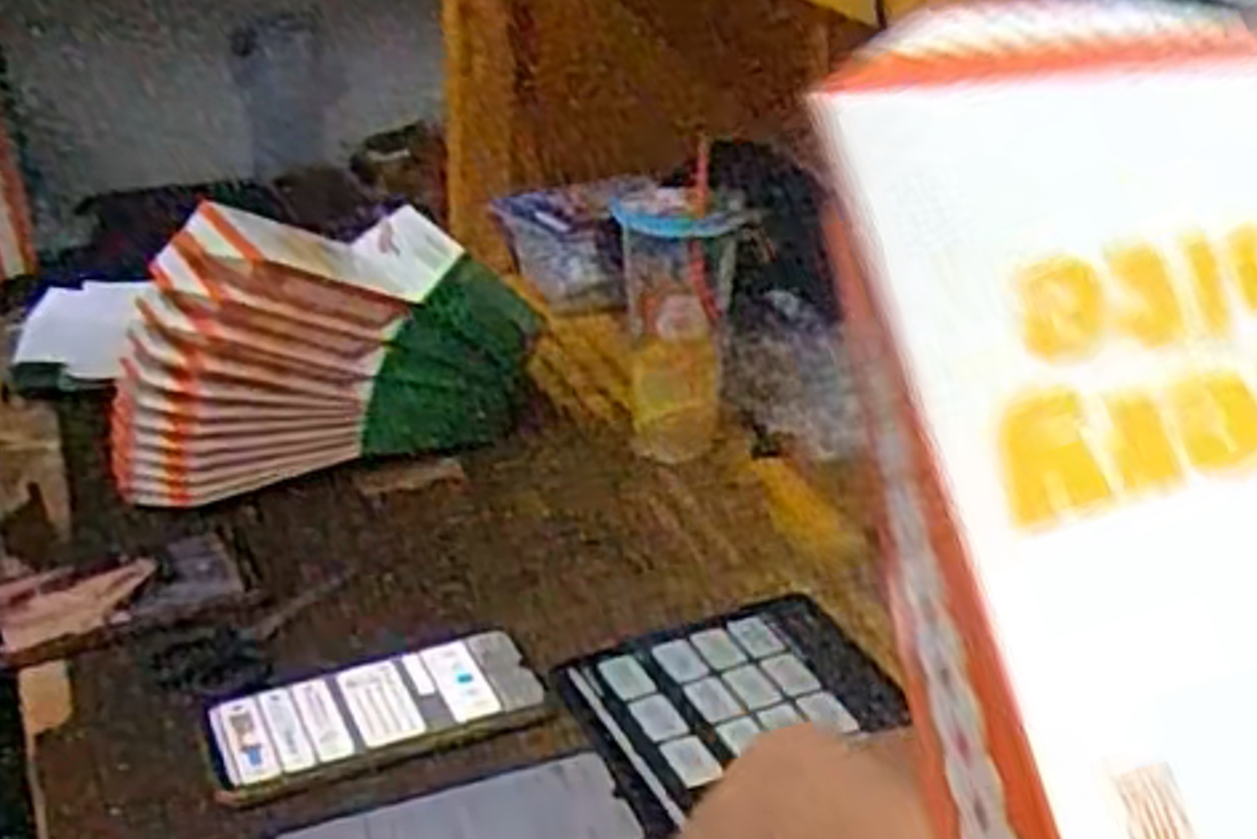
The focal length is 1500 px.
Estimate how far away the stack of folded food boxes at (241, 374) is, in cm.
99.6
